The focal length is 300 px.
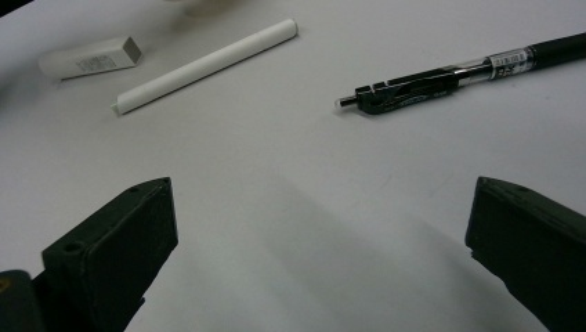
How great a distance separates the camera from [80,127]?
224 millimetres

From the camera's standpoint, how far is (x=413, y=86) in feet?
0.497

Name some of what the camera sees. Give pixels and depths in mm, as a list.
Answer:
- white stick [209,65]: 213 mm
- black pen [448,76]: 149 mm
- white eraser [89,57]: 252 mm

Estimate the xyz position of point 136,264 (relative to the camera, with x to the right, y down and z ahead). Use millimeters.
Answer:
(-36, 23, 69)

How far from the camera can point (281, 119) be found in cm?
17.4

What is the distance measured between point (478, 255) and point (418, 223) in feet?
0.130

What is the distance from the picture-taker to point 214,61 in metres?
0.213

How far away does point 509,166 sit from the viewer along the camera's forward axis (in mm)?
124

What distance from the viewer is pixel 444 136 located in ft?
0.460

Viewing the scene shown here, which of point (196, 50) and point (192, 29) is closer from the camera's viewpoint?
point (196, 50)

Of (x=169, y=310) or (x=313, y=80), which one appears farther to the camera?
(x=313, y=80)

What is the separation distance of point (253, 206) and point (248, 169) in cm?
2.4

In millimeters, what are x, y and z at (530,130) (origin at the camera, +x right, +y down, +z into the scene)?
(104, -15, 130)

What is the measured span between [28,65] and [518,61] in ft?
1.435

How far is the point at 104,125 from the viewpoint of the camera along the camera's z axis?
21.8cm

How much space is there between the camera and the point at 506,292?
0.099 m

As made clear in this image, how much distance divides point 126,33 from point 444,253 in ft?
1.124

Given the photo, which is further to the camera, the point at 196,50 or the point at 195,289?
the point at 196,50
